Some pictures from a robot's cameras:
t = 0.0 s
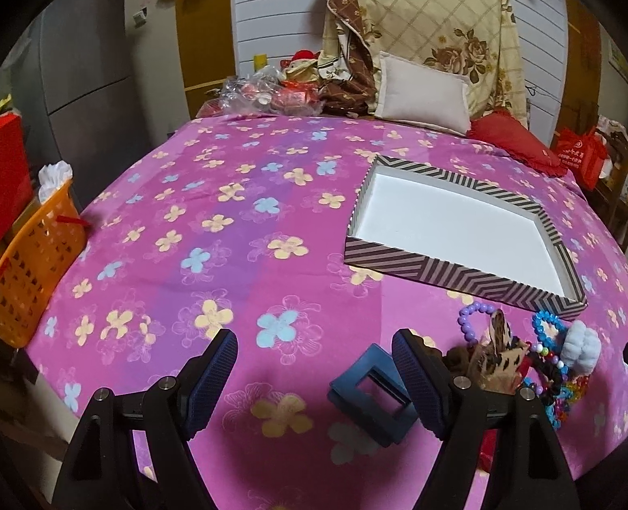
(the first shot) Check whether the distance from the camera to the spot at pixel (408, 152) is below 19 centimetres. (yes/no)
no
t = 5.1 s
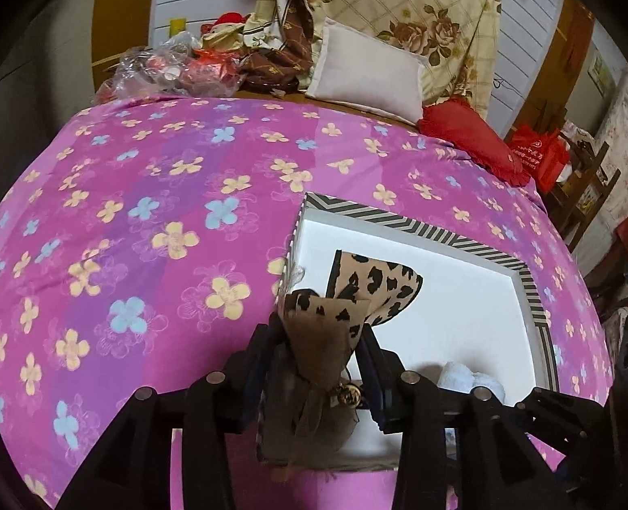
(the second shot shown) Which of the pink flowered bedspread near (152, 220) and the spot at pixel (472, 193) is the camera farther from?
the spot at pixel (472, 193)
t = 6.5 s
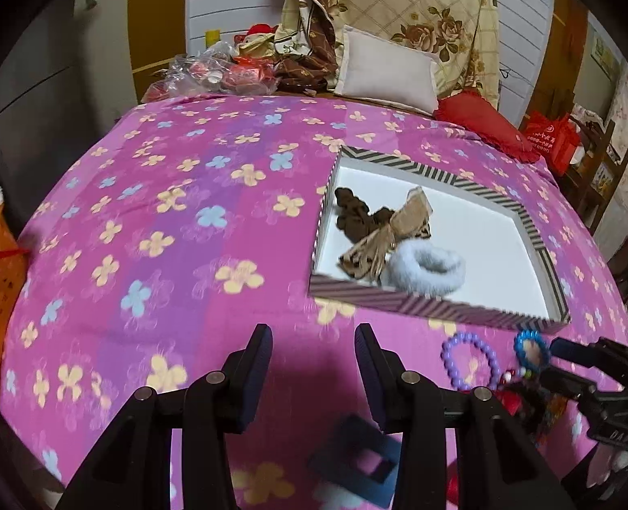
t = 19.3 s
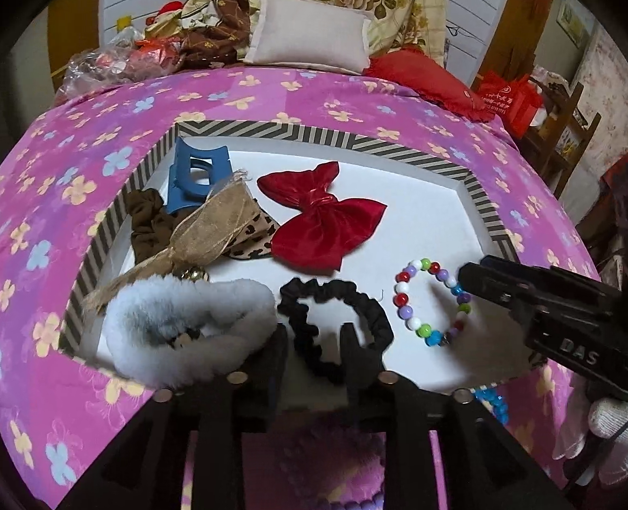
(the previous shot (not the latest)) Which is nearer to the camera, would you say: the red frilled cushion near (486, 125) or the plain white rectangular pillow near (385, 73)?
the red frilled cushion
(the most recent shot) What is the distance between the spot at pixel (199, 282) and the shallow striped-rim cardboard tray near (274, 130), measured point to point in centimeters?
17 centimetres
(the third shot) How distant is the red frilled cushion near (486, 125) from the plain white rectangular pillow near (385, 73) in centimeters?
40 centimetres
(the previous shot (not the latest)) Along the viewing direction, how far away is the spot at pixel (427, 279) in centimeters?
18 centimetres
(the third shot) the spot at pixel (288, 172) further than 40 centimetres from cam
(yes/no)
no
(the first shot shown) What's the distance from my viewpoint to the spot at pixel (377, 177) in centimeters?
39 centimetres
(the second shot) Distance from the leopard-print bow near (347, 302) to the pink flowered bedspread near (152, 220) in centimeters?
23 centimetres
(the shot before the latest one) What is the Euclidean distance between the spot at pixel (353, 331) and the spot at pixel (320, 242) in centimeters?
9 centimetres
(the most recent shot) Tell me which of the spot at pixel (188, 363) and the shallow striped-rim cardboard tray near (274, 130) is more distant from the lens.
the shallow striped-rim cardboard tray near (274, 130)
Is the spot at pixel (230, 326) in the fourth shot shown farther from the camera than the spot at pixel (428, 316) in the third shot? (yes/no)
no
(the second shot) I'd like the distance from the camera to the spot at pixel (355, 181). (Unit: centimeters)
32 centimetres
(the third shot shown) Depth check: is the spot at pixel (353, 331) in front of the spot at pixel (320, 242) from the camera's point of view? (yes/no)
yes
